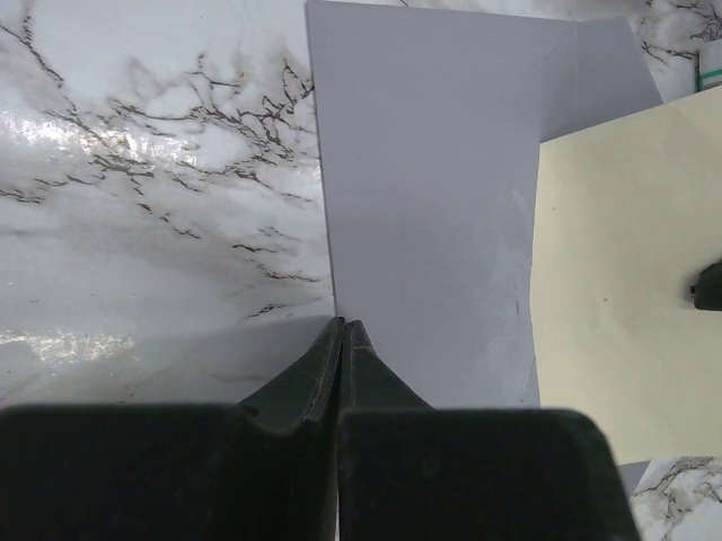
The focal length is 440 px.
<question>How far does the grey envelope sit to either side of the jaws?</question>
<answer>right by 3.4 centimeters</answer>
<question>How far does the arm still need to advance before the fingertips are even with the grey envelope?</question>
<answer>about 6.6 centimeters</answer>
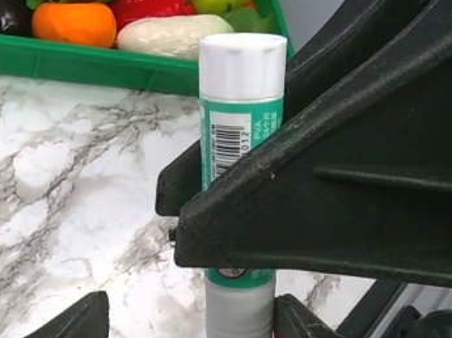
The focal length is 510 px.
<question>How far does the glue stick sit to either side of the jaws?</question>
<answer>right by 1.3 centimeters</answer>
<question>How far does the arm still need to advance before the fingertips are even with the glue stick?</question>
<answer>about 1.6 centimeters</answer>
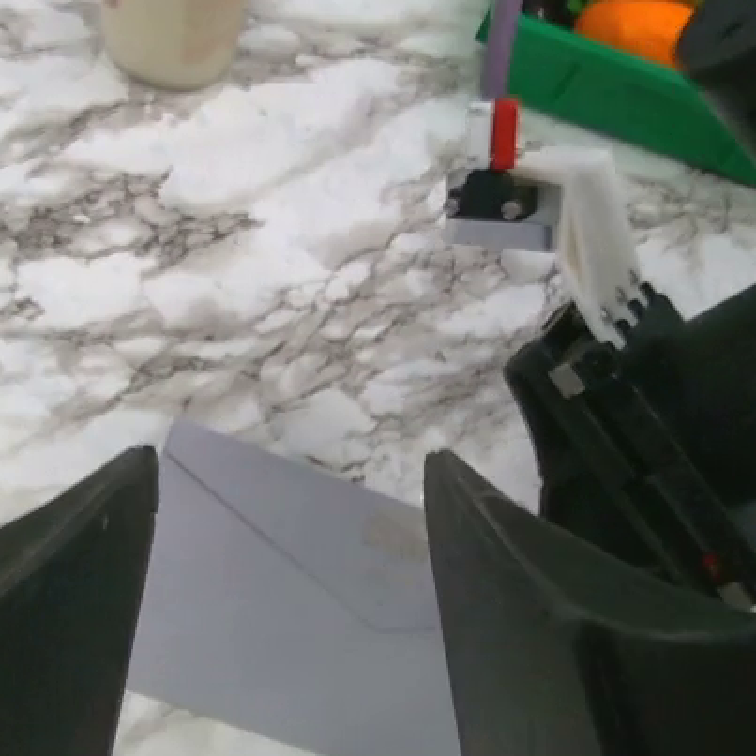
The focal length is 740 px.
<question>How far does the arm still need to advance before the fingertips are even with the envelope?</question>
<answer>about 3.3 centimeters</answer>
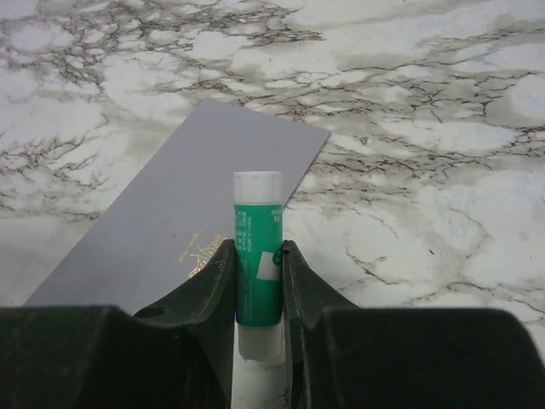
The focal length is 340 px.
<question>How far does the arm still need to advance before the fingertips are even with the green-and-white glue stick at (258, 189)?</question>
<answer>about 0.6 centimeters</answer>
